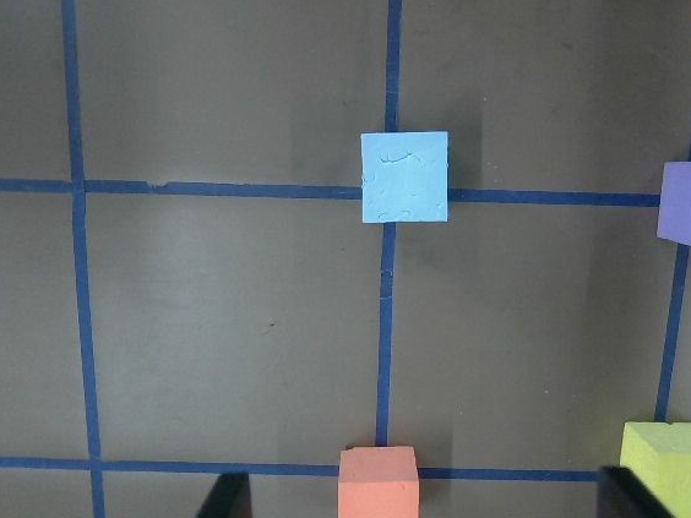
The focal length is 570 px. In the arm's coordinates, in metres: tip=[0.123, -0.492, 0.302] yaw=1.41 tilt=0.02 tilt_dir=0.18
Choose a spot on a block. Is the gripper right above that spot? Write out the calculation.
Block: at (377, 478)
Going straight down, the gripper lands at: (392, 300)
Offset right in the picture ≈ -0.015 m
Offset up in the picture ≈ -0.132 m
Picture right, in the arm's axes = (cos(yaw), sin(yaw)) = (cos(1.41), sin(1.41)) = (0.160, 0.987)
Picture up, in the arm's axes = (-sin(yaw), cos(yaw)) = (-0.987, 0.160)
Move = offset right · picture right + offset up · picture up = -0.015 · (0.160, 0.987) + (-0.132) · (-0.987, 0.160) = (0.128, -0.036) m
New position = tip + move = (0.123, -0.492) + (0.128, -0.036) = (0.251, -0.528) m
Distance to move = √(0.128² + (-0.036)²) = 0.133 m
Lined up (within 0.02 m)? 0.133 ≥ 0.02, so no
